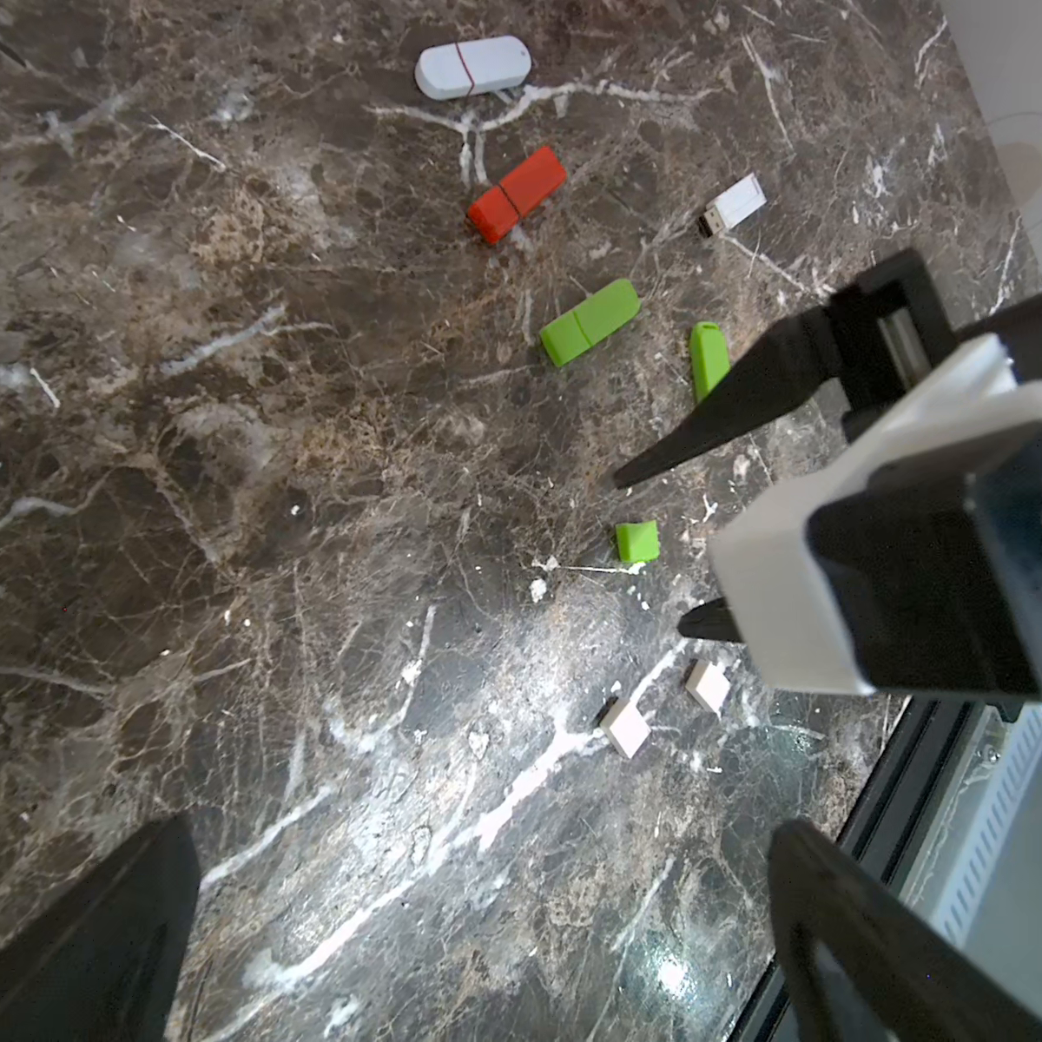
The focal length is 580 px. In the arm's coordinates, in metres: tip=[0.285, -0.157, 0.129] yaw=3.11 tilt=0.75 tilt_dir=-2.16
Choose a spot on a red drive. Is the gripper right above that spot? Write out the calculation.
Red drive: at (514, 193)
Going straight down, the gripper lands at: (320, 727)
Gap right in the image ≈ 0.075 m
Gap up in the image ≈ 0.206 m
Image right, in the arm's axes = (cos(yaw), sin(yaw)) = (cos(3.11), sin(3.11)) = (-1.000, 0.032)
Image up, in the arm's axes = (-sin(yaw), cos(yaw)) = (-0.032, -1.000)
Move = gap right × image right + gap up × image up = 0.075 × (-1.000, 0.032) + 0.206 × (-0.032, -1.000) = (-0.082, -0.204) m
New position = tip + move = (0.285, -0.157) + (-0.082, -0.204) = (0.203, -0.361) m
Length of the move = √((-0.082)² + (-0.204)²) = 0.220 m
Lined up (within 0.02 m)? 0.220 ≥ 0.02, so no
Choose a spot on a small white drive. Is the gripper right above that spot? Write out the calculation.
Small white drive: at (737, 204)
Going straight down, the gripper lands at: (320, 727)
Gap right in the image ≈ 0.221 m
Gap up in the image ≈ 0.248 m
Image right, in the arm's axes = (cos(yaw), sin(yaw)) = (cos(3.11), sin(3.11)) = (-1.000, 0.032)
Image up, in the arm's axes = (-sin(yaw), cos(yaw)) = (-0.032, -1.000)
Move = gap right × image right + gap up × image up = 0.221 × (-1.000, 0.032) + 0.248 × (-0.032, -1.000) = (-0.229, -0.241) m
New position = tip + move = (0.285, -0.157) + (-0.229, -0.241) = (0.056, -0.398) m
Length of the move = √((-0.229)² + (-0.241)²) = 0.332 m
Lined up (within 0.02 m)? 0.332 ≥ 0.02, so no
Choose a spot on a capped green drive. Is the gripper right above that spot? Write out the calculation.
Capped green drive: at (589, 321)
Going straight down, the gripper lands at: (320, 727)
Gap right in the image ≈ 0.114 m
Gap up in the image ≈ 0.159 m
Image right, in the arm's axes = (cos(yaw), sin(yaw)) = (cos(3.11), sin(3.11)) = (-1.000, 0.032)
Image up, in the arm's axes = (-sin(yaw), cos(yaw)) = (-0.032, -1.000)
Move = gap right × image right + gap up × image up = 0.114 × (-1.000, 0.032) + 0.159 × (-0.032, -1.000) = (-0.119, -0.155) m
New position = tip + move = (0.285, -0.157) + (-0.119, -0.155) = (0.166, -0.312) m
Length of the move = √((-0.119)² + (-0.155)²) = 0.195 m
Lined up (within 0.02 m)? 0.195 ≥ 0.02, so no
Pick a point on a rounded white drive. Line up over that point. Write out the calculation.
Rounded white drive: at (471, 68)
Going straight down, the gripper lands at: (320, 727)
Gap right in the image ≈ 0.054 m
Gap up in the image ≈ 0.254 m
Image right, in the arm's axes = (cos(yaw), sin(yaw)) = (cos(3.11), sin(3.11)) = (-1.000, 0.032)
Image up, in the arm's axes = (-sin(yaw), cos(yaw)) = (-0.032, -1.000)
Move = gap right × image right + gap up × image up = 0.054 × (-1.000, 0.032) + 0.254 × (-0.032, -1.000) = (-0.062, -0.252) m
New position = tip + move = (0.285, -0.157) + (-0.062, -0.252) = (0.223, -0.409) m
Length of the move = √((-0.062)² + (-0.252)²) = 0.260 m
Lined up before moving (within 0.02 m)? 0.260 ≥ 0.02, so no
